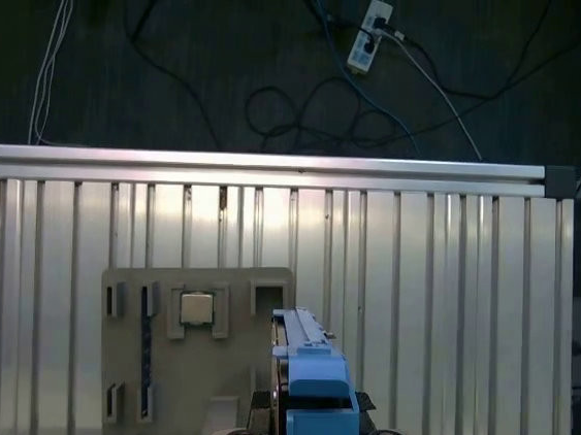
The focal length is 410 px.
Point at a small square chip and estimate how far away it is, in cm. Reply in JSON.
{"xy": [197, 309], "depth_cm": 43.3}
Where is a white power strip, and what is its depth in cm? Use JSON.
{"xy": [366, 25], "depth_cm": 129.4}
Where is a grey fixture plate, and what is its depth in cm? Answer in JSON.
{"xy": [210, 366], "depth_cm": 44.5}
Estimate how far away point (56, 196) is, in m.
0.45
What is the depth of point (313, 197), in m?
0.47
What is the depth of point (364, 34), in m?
1.30
